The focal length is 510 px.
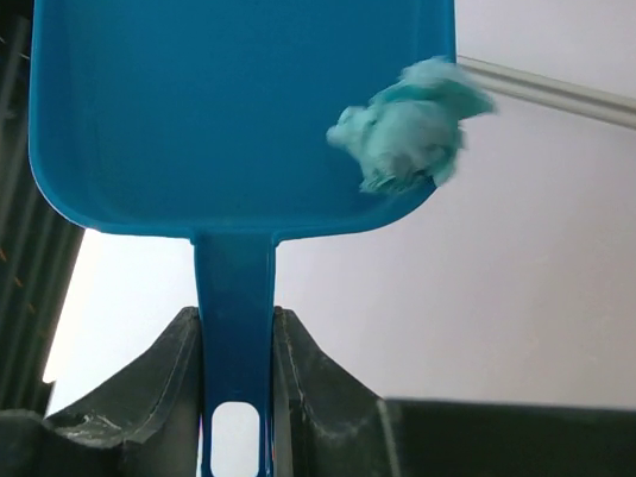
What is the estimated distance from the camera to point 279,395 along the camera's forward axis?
0.111m

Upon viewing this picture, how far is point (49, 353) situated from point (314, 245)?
246.6 cm

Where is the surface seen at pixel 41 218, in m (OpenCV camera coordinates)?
(-1.404, -0.105, 2.411)

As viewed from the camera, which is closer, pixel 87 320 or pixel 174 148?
pixel 174 148

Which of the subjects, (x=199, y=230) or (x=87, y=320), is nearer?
(x=199, y=230)

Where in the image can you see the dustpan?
(239, 87)

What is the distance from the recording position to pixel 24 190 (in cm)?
227.1

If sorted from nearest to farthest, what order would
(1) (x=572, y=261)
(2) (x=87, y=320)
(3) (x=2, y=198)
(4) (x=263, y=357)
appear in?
(4) (x=263, y=357) → (1) (x=572, y=261) → (2) (x=87, y=320) → (3) (x=2, y=198)

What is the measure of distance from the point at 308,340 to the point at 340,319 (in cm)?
75.0

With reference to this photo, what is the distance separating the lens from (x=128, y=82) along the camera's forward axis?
145mm

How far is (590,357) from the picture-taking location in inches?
30.41

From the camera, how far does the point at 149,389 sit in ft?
0.265

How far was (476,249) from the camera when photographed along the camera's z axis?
0.805 m

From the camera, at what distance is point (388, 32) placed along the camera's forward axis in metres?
0.155

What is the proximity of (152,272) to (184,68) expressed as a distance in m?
0.804

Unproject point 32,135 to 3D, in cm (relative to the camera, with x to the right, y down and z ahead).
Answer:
(-7.8, -2.9, 13.0)

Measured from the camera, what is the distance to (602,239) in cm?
76.8

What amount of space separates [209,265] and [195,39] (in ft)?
0.226
